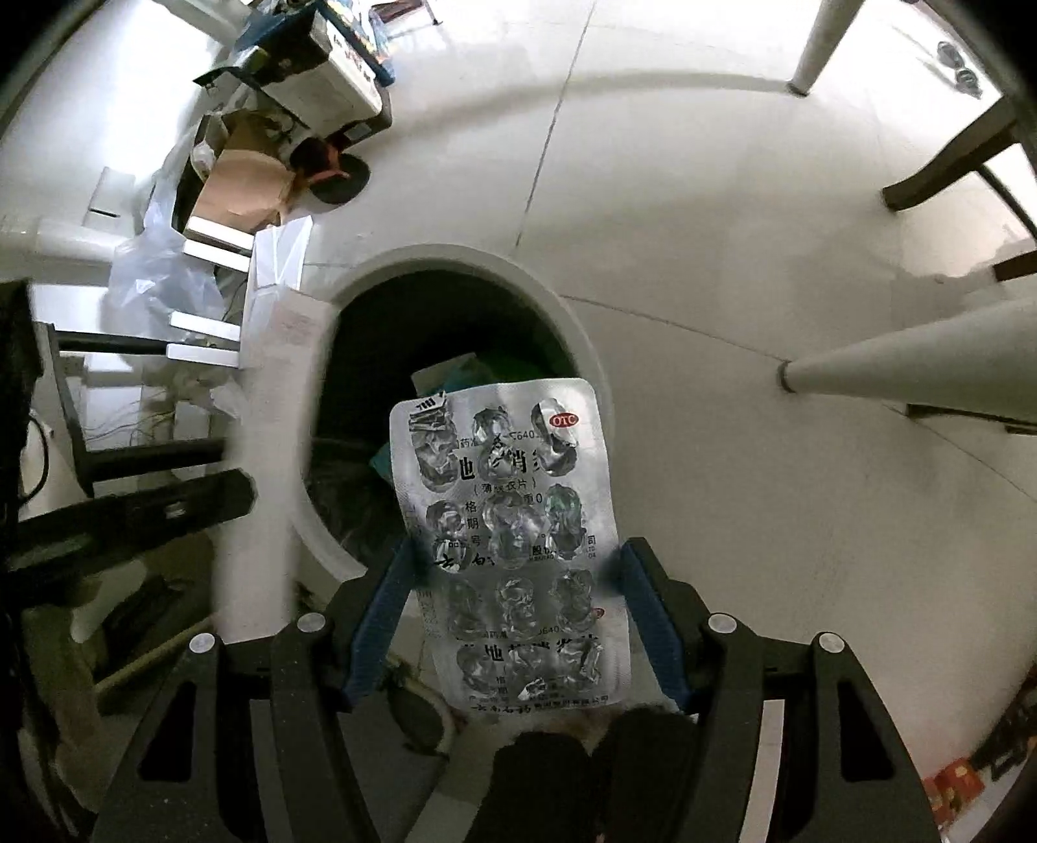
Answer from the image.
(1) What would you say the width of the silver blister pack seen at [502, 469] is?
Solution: 6.1 cm
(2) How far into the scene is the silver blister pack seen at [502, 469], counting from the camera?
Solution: 12.0 cm
